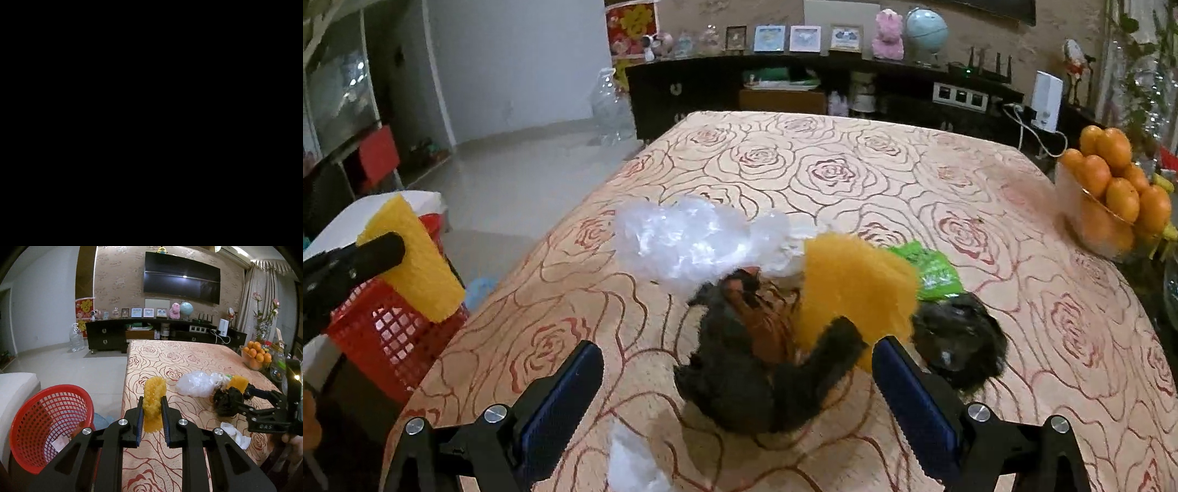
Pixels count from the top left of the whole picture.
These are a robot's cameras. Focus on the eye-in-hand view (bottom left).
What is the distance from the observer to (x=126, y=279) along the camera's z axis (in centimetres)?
128.3

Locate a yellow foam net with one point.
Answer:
(154, 403)

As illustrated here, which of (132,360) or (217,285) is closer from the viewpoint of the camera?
(132,360)

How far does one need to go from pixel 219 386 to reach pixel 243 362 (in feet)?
1.30

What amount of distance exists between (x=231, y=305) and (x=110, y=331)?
212.2cm

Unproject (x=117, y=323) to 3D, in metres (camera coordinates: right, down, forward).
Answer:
(-0.405, -0.574, 1.252)

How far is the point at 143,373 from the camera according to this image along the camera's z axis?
1.211 ft

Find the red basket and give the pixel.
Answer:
(34, 416)

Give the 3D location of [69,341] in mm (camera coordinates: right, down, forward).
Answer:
(-1464, -535, 1669)

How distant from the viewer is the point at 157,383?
130 millimetres

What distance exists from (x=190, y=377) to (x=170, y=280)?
163.7 centimetres

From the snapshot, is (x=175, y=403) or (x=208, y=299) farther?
(x=208, y=299)

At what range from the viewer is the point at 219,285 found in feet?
4.15

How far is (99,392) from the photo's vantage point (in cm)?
85.1

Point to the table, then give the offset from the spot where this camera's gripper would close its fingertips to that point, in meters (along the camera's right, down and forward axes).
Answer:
[189, 357], offset (0.166, -0.096, 0.360)

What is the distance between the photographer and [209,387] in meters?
0.26

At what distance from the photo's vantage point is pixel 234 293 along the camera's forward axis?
139.5 cm

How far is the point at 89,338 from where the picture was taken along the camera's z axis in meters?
1.28

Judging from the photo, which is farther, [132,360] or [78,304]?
[78,304]

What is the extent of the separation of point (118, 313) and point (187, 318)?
91.7 centimetres
